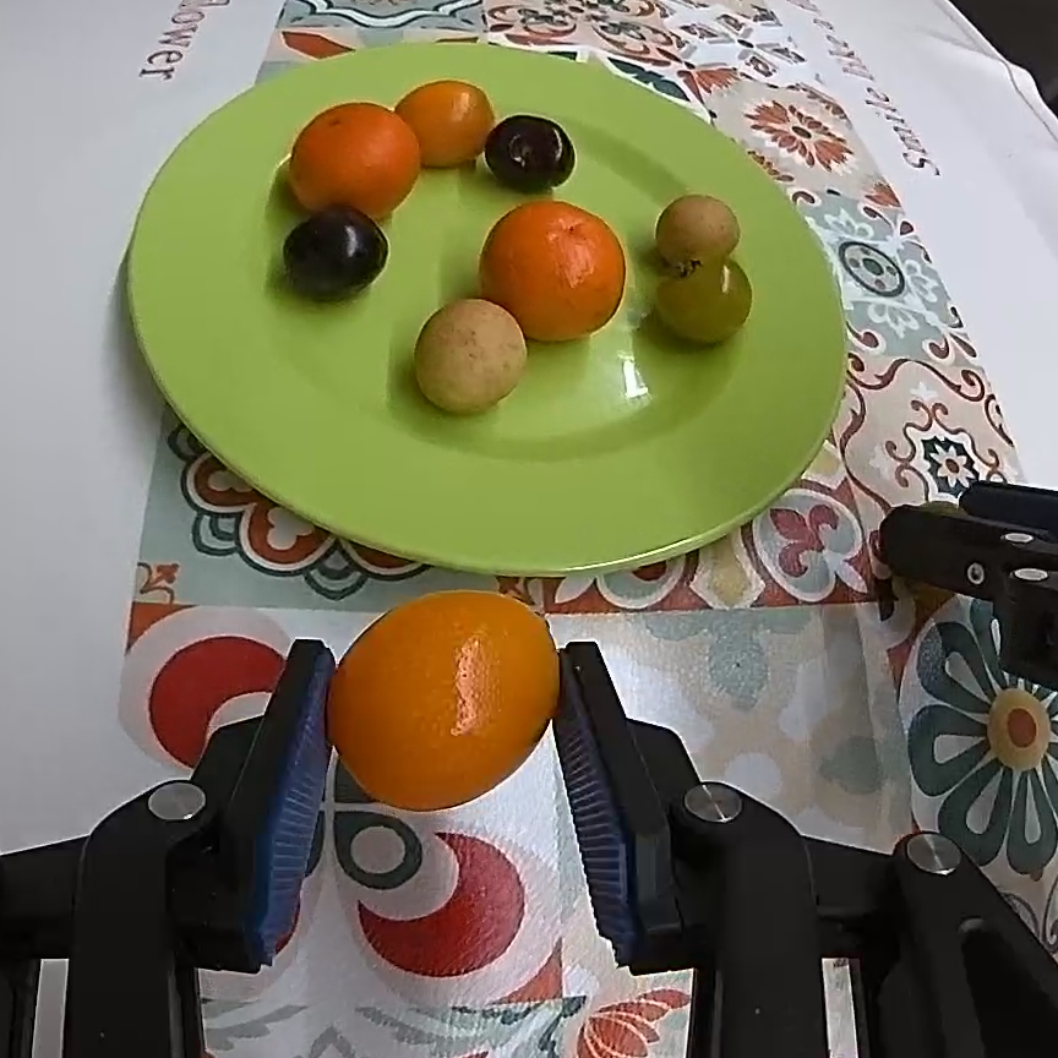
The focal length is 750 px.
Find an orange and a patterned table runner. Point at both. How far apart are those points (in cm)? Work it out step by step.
Orange: pixel (448, 691), depth ~ 10.5 cm
Patterned table runner: pixel (448, 1056), depth ~ 12.5 cm
Gap in the image plane ~ 9.3 cm
Depth gap = 12.5 - 10.5 = 2.0 cm
Straight-line distance = sqrt(gap in the image plane**2 + depth gap**2) = sqrt(9.3**2 + 2.0**2) = 9.5 cm
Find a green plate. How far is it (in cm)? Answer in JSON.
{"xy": [632, 442], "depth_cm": 19.2}
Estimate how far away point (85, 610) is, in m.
0.167
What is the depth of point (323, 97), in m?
0.246
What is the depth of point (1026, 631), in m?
0.100
